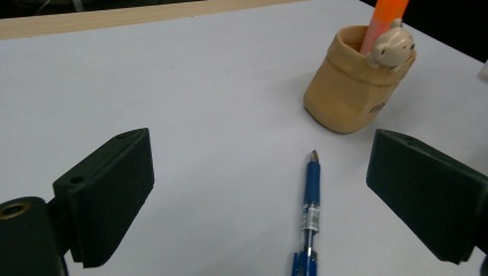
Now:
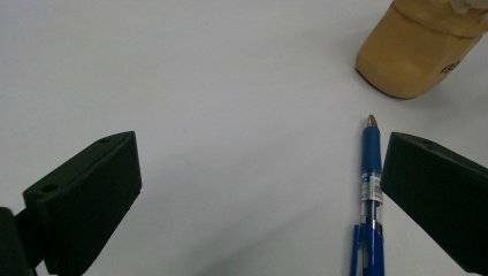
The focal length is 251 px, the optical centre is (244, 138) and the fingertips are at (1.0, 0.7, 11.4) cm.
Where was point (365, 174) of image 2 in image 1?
[306, 205]
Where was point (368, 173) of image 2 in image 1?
[308, 204]
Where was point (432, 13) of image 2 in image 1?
[354, 66]
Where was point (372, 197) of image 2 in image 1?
[310, 227]
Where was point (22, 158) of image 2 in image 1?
out of view
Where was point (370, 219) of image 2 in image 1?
[307, 246]
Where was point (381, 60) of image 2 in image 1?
[322, 101]
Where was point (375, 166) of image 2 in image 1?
[314, 197]
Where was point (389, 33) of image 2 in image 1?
[326, 80]
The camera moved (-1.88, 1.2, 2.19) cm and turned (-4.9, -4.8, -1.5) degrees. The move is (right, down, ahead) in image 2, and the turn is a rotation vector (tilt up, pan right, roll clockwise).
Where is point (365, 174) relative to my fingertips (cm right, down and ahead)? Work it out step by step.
Same point in image 1: (306, 205)
Lens distortion: small
With the camera's turn undone = (306, 205) rotated by (4.9, 4.8, 1.5) degrees = (326, 186)
Parallax in x = 326 − 365 = -39 px
Pixels from centre = 326 − 244 = 82 px
Depth = (focal length × move right − pixels from centre × move ahead) / parallax = (251 × (-1.88) − 82 × 2.19) / (-39) = (-471.88 − 179.58) / (-39) = -651.46 / (-39) = 16.7 cm
Right of the camera = (x − centre x) × depth / focal length = (365 − 244) × 16.7 / 251 = 8.1 cm
Down from the camera = (y − centre y) × depth / focal length = (174 − 138) × 16.7 / 251 = 2.4 cm
Offset = (right, down, depth) − fingertips = (8.1, 2.4, 16.7) − (1.0, 0.7, 11.4) = (7.1, 1.7, 5.3) cm
Between the fingers? no
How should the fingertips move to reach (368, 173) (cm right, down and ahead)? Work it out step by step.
Same point in image 1: (308, 204)
Lens distortion: small
With the camera's turn undone = (308, 204) rotated by (4.9, 4.8, 1.5) degrees = (328, 185)
Parallax in x = 328 − 368 = -40 px
Pixels from centre = 328 − 244 = 84 px
Depth = (focal length × move right − pixels from centre × move ahead) / parallax = (251 × (-1.88) − 84 × 2.19) / (-40) = (-471.88 − 183.96) / (-40) = -655.84 / (-40) = 16.4 cm
Right of the camera = (x − centre x) × depth / focal length = (368 − 244) × 16.4 / 251 = 8.1 cm
Down from the camera = (y − centre y) × depth / focal length = (173 − 138) × 16.4 / 251 = 2.3 cm
Offset = (right, down, depth) − fingertips = (8.1, 2.3, 16.4) − (1.0, 0.7, 11.4) = (7.1, 1.6, 5.0) cm
Between the fingers? no
